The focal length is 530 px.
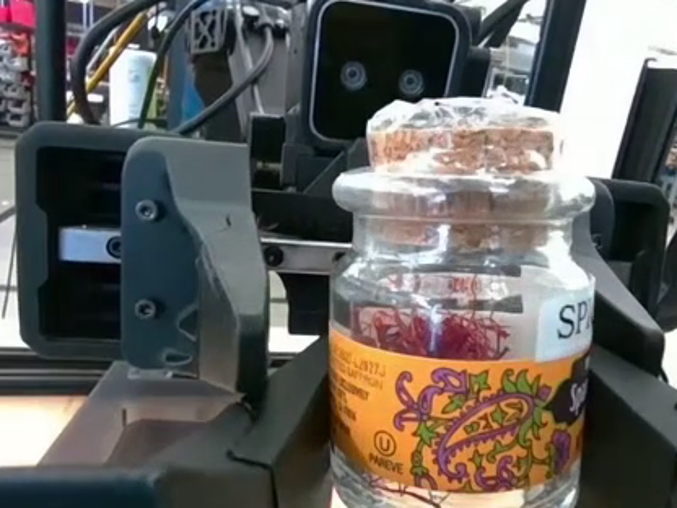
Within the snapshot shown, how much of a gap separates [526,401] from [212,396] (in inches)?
24.06

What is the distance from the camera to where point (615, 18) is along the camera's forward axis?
11.864ft

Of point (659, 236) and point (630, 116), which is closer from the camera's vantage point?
point (659, 236)

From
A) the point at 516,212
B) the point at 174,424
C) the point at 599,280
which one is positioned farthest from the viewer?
the point at 174,424

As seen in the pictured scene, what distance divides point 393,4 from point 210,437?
14.0cm

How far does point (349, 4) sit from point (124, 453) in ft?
1.664

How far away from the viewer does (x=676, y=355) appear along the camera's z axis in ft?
9.445

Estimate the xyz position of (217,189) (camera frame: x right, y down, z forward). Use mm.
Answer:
(-27, -14, 122)

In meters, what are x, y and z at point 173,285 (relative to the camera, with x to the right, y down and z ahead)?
(-0.038, 0.007, 0.127)

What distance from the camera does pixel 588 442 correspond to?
77mm

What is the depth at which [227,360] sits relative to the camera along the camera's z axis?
0.084 metres

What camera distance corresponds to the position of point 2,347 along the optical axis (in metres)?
0.664

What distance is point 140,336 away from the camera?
130mm

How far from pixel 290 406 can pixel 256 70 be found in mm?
344

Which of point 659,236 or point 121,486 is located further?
point 659,236

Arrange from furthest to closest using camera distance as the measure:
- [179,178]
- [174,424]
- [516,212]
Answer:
[174,424] > [179,178] > [516,212]

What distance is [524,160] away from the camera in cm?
6.9

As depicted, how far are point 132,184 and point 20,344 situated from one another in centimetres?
67.1

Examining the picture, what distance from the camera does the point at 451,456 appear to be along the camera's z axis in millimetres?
71

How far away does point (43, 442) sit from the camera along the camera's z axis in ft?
1.778

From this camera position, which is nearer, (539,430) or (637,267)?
(539,430)

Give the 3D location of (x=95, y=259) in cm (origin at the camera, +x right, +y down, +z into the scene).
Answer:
(-6.4, 0.2, 14.5)
